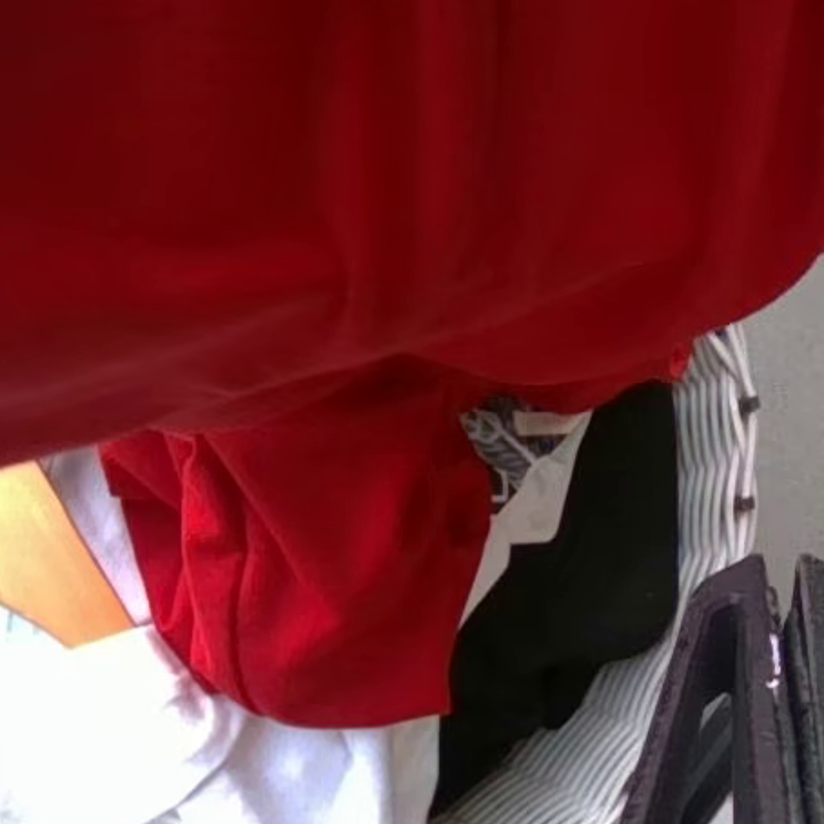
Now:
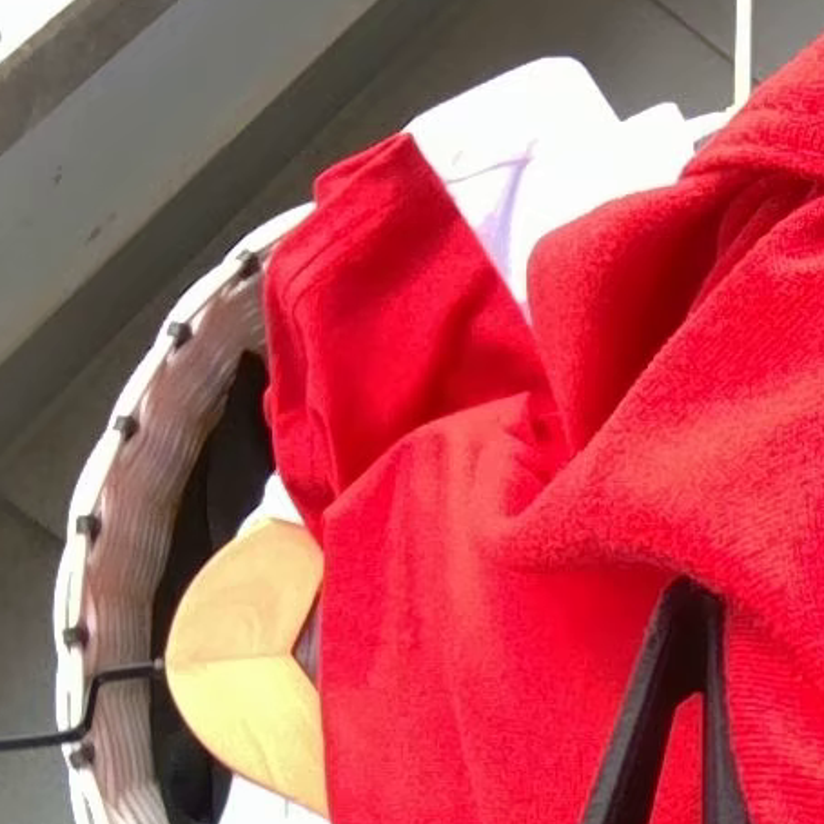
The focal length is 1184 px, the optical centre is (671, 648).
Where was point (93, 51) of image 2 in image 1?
out of view
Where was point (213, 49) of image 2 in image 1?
out of view
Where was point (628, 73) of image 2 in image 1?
out of view
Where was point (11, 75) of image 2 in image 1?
out of view
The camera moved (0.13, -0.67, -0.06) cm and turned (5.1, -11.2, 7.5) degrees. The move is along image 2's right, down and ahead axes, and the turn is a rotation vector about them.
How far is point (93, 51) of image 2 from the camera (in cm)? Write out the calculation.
In image 1: out of view, so can't triangulate
Depth ~ 54.4 cm
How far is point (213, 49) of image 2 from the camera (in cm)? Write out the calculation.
In image 1: out of view, so can't triangulate
Depth ~ 65.6 cm
